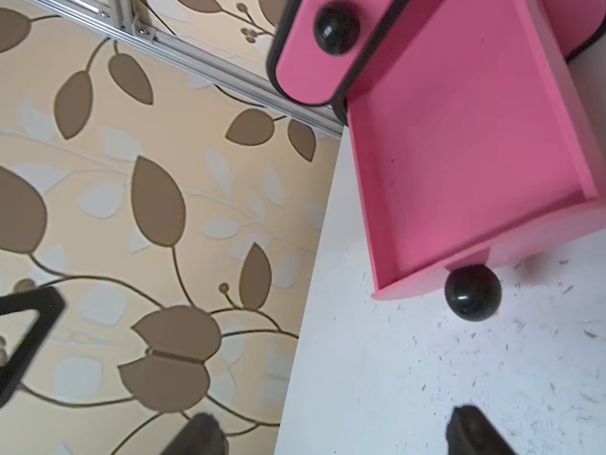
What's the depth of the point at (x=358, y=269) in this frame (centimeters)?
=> Depth: 46.6 centimeters.
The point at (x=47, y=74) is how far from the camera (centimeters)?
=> It's about 62.9 centimeters away.
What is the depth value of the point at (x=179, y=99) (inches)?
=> Maybe 27.2 inches.
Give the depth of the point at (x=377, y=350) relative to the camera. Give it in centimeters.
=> About 36.8 centimeters.
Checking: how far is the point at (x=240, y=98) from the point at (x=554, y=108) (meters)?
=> Around 0.645 meters.
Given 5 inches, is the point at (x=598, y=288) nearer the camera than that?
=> No
